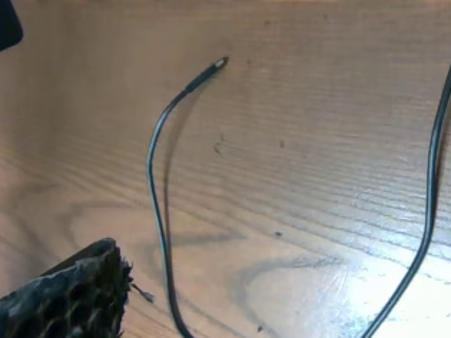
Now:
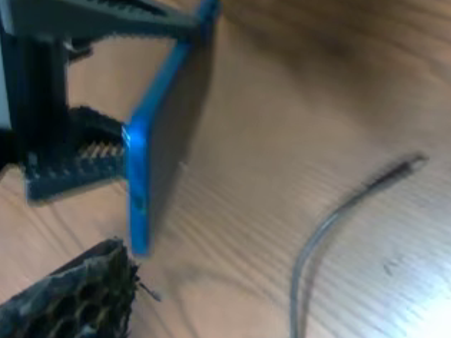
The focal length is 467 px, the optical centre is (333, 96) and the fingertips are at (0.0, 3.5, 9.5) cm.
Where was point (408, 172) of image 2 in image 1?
[217, 72]
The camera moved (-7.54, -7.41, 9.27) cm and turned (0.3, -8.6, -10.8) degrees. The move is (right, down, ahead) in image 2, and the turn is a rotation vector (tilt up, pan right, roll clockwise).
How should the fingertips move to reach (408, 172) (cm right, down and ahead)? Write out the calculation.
Same point in image 1: (217, 72)
Lens distortion: small
Corrected for the turn = (217, 72) rotated by (-0.3, 8.6, 10.8) degrees = (295, 61)
Parallax in x = 295 − 408 = -113 px
Pixels from centre = 295 − 333 = -38 px
Depth = (focal length × move right − pixels from centre × move ahead) / parallax = (467 × (-7.54) − (-38) × 9.27) / (-113) = (-3521.18 − (-352.26)) / (-113) = -3168.92 / (-113) = 28.0 cm
Right of the camera = (x − centre x) × depth / focal length = (408 − 333) × 28.0 / 467 = 4.5 cm
Down from the camera = (y − centre y) × depth / focal length = (172 − 96) × 28.0 / 467 = 4.6 cm
From the fingertips = (right, down, depth) − fingertips = (4.5, 4.6, 28.0) − (0.0, 3.5, 9.5) = (4.5, 1.1, 18.5) cm
Between the fingers? no
